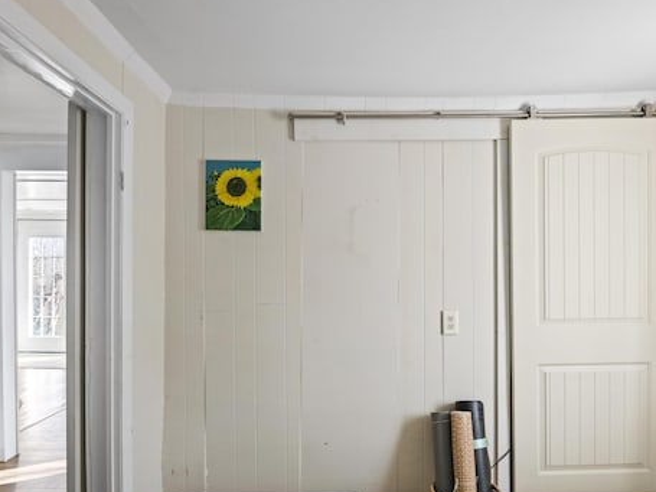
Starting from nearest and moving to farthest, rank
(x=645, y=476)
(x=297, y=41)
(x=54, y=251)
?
(x=297, y=41), (x=645, y=476), (x=54, y=251)

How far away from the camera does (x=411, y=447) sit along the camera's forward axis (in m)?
2.62

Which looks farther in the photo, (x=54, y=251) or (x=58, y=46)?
(x=54, y=251)

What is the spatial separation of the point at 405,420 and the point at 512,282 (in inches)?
37.6

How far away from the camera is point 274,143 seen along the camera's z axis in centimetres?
274

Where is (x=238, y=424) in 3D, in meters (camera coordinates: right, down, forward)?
(-0.48, 0.97, 2.65)

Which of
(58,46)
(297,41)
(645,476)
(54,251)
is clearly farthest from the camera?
(54,251)

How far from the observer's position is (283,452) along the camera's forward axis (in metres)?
2.64

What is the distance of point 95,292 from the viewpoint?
2112 mm

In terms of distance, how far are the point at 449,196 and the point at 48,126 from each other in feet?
9.04

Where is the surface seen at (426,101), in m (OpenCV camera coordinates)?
(0.55, -0.80, 2.71)

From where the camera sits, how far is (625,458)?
8.19 ft

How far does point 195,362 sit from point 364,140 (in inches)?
59.9

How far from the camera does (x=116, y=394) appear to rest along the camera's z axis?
6.86 feet

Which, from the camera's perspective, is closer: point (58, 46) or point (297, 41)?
point (58, 46)

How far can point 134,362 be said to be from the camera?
227 cm

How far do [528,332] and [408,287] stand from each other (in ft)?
2.25

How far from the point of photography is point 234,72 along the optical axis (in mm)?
2444

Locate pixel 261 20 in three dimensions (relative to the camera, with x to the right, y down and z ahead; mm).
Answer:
(-250, -860, 1928)

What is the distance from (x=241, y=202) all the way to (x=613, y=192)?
6.57 feet

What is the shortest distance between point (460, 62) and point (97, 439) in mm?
2298

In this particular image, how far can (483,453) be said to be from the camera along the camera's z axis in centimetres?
246
